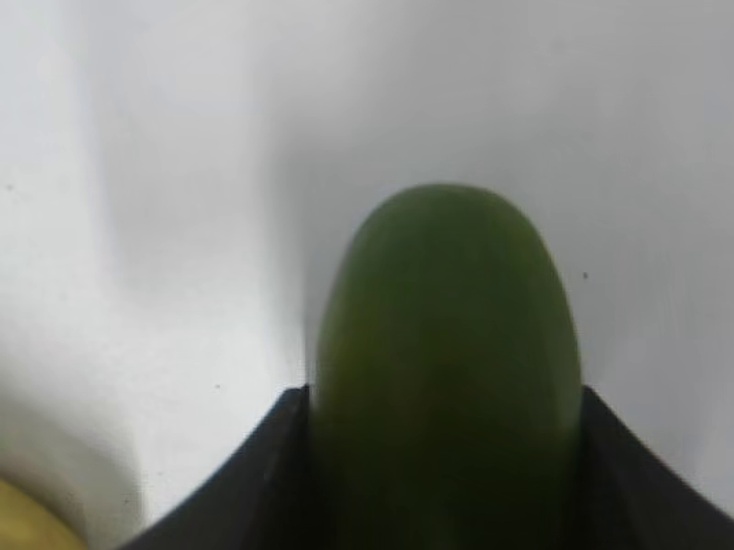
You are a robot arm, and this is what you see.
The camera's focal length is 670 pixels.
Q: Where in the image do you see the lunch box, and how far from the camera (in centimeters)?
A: lunch box not found
